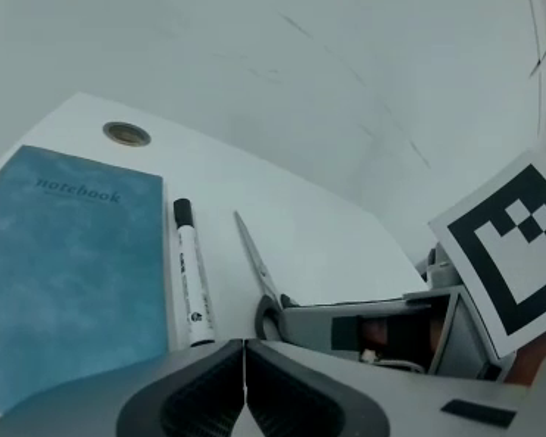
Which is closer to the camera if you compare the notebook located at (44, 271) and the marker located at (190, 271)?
the notebook
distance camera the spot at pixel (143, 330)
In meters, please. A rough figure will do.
0.10 meters
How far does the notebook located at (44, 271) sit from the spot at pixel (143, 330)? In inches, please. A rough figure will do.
3 inches
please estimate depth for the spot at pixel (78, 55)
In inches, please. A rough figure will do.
13 inches
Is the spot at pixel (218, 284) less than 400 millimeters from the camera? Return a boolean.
true
